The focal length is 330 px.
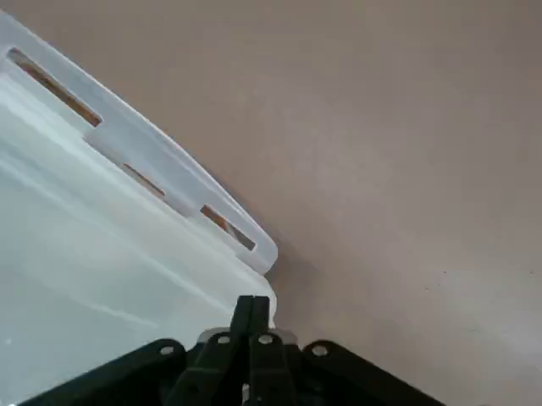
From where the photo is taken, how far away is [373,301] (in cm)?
37.5

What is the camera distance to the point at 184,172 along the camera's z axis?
0.154m

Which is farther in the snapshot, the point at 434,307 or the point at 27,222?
the point at 434,307

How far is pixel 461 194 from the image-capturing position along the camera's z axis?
35.6 cm

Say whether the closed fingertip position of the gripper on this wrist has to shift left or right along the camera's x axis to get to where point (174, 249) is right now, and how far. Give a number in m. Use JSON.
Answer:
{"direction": "left", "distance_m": 0.037}

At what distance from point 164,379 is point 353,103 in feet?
0.858

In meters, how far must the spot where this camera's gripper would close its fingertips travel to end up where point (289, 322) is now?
0.208

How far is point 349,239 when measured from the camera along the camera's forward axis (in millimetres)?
334

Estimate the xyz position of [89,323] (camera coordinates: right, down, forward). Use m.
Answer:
(-0.149, 0.095, 0.265)

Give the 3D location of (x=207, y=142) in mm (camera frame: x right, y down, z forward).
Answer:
(-52, -52, 261)

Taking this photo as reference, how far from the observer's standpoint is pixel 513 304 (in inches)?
17.97

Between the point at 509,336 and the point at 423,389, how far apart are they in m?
0.153

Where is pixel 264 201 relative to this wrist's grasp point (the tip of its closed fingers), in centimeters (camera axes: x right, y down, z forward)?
(0.1, -5.6, 13.7)

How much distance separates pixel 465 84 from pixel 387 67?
8.8 cm

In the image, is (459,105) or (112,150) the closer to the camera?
(112,150)

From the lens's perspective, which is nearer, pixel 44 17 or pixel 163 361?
pixel 163 361

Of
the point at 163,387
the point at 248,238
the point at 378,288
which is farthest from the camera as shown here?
the point at 378,288

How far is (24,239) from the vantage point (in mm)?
233

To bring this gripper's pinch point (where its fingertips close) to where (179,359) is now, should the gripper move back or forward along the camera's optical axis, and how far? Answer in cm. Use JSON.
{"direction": "back", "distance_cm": 5.0}

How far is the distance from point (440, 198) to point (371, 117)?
0.128 m

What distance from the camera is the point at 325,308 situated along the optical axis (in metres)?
0.357

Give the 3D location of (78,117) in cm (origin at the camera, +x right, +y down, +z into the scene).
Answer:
(-7.9, -3.6, 13.2)

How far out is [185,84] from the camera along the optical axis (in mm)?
242

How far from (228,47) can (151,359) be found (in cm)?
21.7

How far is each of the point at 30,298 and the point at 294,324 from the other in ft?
0.783

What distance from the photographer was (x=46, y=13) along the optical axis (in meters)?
0.205

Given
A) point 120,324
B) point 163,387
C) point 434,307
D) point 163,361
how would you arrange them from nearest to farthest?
point 163,387, point 163,361, point 120,324, point 434,307
